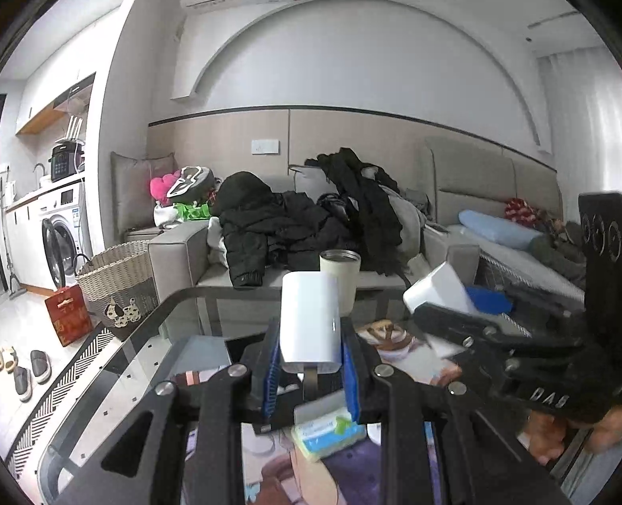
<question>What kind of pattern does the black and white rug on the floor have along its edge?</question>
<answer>It has a zigzag, geometric pattern in black and white.</answer>
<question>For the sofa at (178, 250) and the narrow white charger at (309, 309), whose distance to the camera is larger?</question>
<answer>sofa</answer>
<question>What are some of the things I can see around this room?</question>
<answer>There is a grey sofa with dark jackets on it, a glass table, a woven basket, a reddish bag, shoes and a washing machine.</answer>
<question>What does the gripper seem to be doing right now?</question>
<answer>It seems to be holding or picking up a white, rounded block-shaped object above the cluttered glass table.</answer>
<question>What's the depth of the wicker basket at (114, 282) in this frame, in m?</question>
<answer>0.822</answer>
